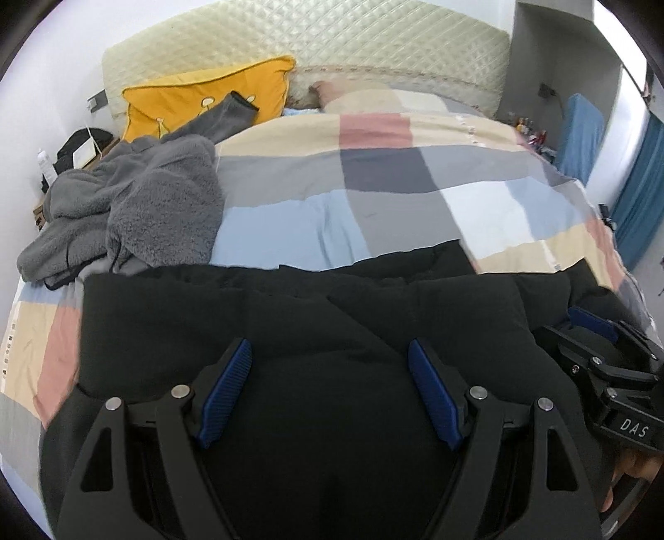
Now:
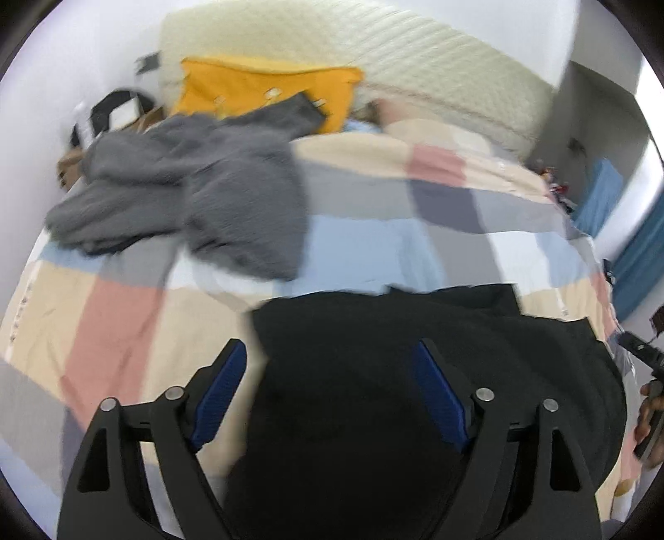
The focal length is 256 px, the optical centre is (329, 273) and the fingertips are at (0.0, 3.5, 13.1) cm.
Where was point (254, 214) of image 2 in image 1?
[159, 219]
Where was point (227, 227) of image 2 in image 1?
[134, 238]
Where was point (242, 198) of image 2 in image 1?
[148, 207]
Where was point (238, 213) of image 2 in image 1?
[143, 222]
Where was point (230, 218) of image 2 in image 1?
[137, 228]
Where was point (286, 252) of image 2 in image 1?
[191, 250]
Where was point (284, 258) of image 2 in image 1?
[189, 257]
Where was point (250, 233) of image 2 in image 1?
[154, 238]
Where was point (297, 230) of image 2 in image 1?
[204, 227]
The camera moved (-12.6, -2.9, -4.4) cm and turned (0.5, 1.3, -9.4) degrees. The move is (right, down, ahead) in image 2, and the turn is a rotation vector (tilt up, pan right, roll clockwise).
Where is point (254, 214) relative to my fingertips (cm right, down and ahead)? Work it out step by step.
Same point in image 1: (159, 219)
Lens distortion: too large to triangulate
Estimated depth ≈ 32.4 cm
Right of the camera ≈ -9.9 cm
Down from the camera ≈ -7.9 cm
From the fingertips = (right, down, depth) − fingertips = (-9.9, -7.9, 32.4) − (0.0, 3.5, 13.1) = (-9.9, -11.4, 19.3) cm
Is that point where the fingertips would close? no
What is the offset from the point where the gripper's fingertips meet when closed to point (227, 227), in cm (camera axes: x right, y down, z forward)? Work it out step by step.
Same point in image 1: (134, 238)
Lens distortion: too large to triangulate
Estimated depth ≈ 31.3 cm
Right of the camera ≈ -13.3 cm
Down from the camera ≈ -6.0 cm
From the fingertips = (right, down, depth) − fingertips = (-13.3, -6.0, 31.3) − (0.0, 3.5, 13.1) = (-13.3, -9.5, 18.2) cm
Is that point where the fingertips would close? no
